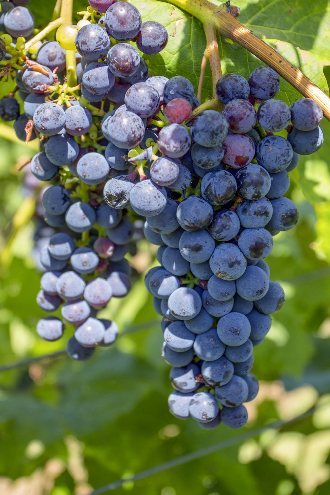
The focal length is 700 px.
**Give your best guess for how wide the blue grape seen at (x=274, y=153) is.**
0.014 m

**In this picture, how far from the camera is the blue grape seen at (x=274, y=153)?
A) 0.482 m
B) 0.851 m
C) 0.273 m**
C

